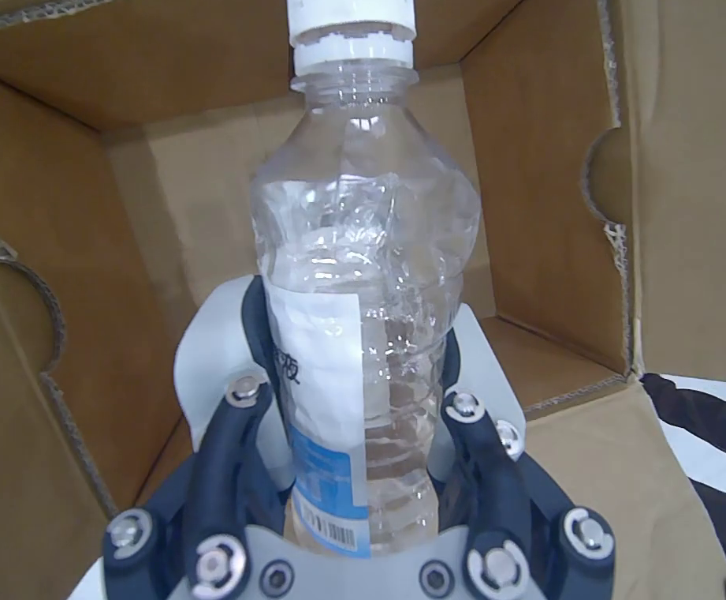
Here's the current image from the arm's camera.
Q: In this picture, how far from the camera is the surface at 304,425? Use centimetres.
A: 10.8 cm.
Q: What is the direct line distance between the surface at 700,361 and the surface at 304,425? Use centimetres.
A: 22.5 cm.
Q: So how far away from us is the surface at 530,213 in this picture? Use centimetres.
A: 28.3 cm.
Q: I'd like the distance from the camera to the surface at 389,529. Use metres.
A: 0.116 m.
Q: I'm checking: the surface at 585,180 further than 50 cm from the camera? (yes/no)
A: No.
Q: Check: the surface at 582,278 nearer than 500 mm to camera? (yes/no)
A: Yes.
